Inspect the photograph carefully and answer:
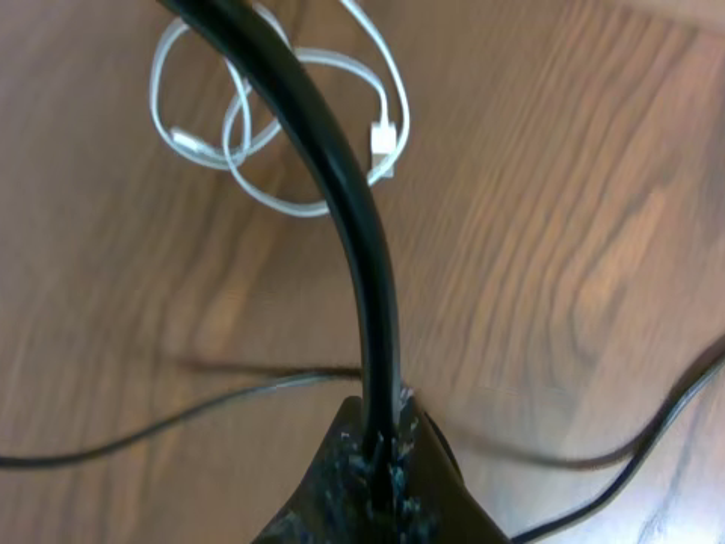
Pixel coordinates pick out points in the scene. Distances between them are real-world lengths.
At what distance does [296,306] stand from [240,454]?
8.4cm

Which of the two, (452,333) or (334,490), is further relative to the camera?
(452,333)

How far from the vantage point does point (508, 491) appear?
23.4 cm

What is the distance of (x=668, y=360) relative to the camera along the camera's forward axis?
230mm

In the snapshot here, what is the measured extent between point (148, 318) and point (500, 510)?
0.705ft

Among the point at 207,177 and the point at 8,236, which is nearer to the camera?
the point at 207,177

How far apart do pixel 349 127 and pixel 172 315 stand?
14.7 centimetres

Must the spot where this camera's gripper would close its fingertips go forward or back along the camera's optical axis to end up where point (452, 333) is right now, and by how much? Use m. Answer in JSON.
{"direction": "forward", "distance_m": 0.156}

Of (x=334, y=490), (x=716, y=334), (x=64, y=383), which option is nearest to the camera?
(x=334, y=490)

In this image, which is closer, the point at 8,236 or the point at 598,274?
the point at 598,274

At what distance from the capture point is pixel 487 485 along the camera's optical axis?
237mm

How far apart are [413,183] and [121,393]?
203 millimetres

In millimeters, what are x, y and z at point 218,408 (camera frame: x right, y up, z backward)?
(-78, -74, -267)

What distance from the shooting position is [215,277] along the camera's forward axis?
28.0cm

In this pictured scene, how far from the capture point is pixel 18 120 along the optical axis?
1.064 feet

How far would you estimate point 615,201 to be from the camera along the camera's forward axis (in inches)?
9.67

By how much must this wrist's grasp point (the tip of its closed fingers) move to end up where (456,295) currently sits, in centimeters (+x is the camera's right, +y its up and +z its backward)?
(4.8, 2.2, -15.8)

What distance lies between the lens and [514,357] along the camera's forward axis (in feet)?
0.798

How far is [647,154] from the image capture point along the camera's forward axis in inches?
9.69

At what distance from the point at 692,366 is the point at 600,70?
158 millimetres

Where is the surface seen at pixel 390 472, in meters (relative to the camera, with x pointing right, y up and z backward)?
(0.004, -0.029, -0.072)

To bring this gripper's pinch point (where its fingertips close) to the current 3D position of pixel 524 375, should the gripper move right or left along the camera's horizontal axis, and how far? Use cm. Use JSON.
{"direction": "right", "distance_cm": 7.9}

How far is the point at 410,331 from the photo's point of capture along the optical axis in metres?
0.255

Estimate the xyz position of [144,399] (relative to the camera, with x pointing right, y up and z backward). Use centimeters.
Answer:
(-12.3, -7.2, -27.6)

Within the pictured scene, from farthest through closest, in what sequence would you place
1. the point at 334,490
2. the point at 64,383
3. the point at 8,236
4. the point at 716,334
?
the point at 8,236 > the point at 64,383 > the point at 716,334 > the point at 334,490

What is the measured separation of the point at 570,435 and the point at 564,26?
0.708 feet

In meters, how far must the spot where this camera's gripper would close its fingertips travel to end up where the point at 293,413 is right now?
0.173
